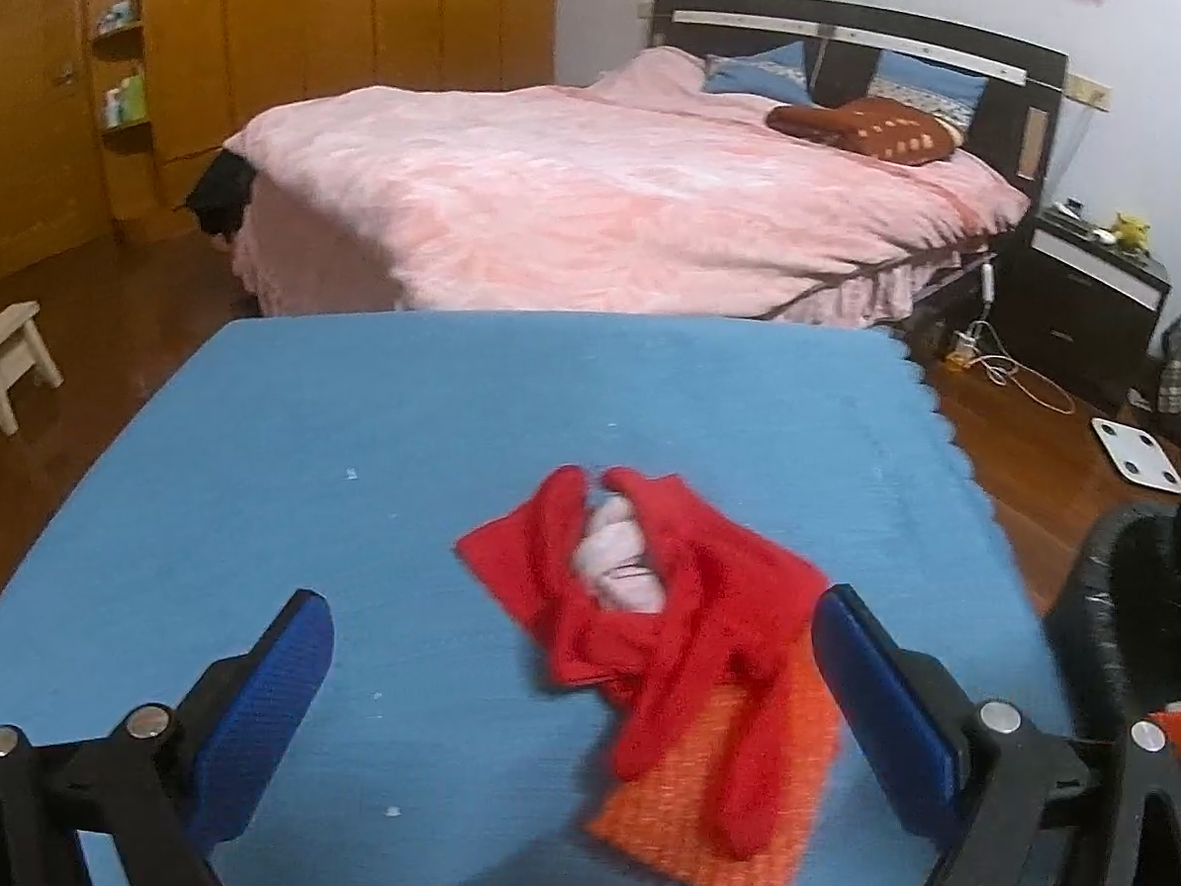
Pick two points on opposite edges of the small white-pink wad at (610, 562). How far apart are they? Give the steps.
Physical size: about 3.0 cm
Endpoints: (578, 575), (645, 550)
Size in pixels = sqrt((645 - 578)^2 + (575 - 550)^2) = 72 px
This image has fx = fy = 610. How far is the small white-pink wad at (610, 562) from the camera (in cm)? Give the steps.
Distance from the camera = focal length * physical size / size in pixels = 610 * 3.0 / 72 = 25.4 cm
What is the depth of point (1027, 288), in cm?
143.2
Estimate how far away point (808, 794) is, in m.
0.17
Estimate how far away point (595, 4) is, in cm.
278.1
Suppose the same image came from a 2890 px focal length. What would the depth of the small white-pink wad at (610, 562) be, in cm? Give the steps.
Distance from the camera = focal length * physical size / size in pixels = 2890 * 3.0 / 72 = 120.4 cm
